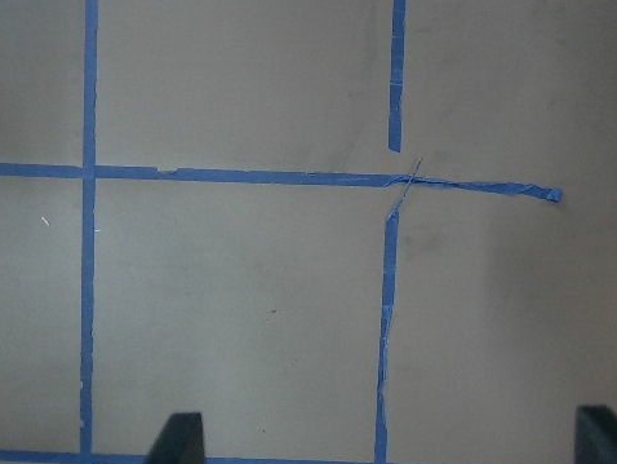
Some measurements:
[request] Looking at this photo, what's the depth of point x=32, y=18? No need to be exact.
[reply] 48cm.
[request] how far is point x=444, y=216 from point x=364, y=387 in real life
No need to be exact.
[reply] 15cm.
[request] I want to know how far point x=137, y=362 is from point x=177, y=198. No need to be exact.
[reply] 14cm.
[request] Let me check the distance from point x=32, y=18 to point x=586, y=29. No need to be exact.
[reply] 44cm.
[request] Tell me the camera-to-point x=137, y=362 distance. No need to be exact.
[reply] 51cm.
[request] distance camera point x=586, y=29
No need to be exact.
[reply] 45cm.
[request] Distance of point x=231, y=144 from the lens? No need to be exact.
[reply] 48cm.
